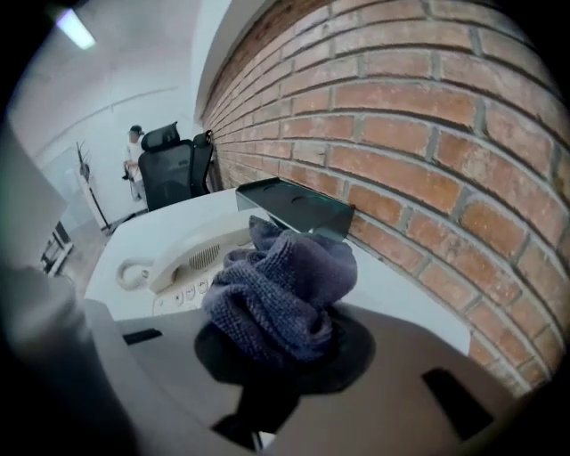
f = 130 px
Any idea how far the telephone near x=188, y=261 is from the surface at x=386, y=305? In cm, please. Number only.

28.9

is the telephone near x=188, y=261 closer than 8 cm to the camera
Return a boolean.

false

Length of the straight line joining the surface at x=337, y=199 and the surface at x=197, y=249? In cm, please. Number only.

27.0

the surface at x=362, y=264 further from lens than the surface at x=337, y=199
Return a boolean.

false

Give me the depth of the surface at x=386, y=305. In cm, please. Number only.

16.3

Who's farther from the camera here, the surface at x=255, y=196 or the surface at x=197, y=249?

surface at x=255, y=196

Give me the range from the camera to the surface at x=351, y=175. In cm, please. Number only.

23.3

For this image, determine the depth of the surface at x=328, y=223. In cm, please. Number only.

20.9

